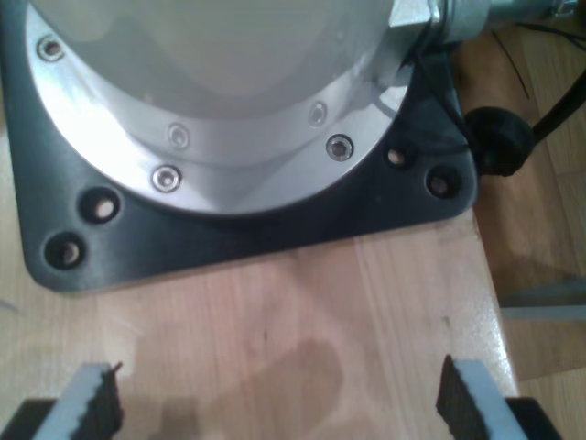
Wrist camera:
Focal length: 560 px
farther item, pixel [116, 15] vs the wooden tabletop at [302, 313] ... The wooden tabletop at [302, 313].
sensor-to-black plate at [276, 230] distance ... 18 centimetres.
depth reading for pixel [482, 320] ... 19 centimetres.
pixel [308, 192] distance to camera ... 17 centimetres.
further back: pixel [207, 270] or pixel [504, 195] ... Pixel [504, 195].
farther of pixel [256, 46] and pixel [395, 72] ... Pixel [395, 72].
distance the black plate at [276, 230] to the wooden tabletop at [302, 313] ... 3 centimetres.
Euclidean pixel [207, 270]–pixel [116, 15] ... 9 centimetres.
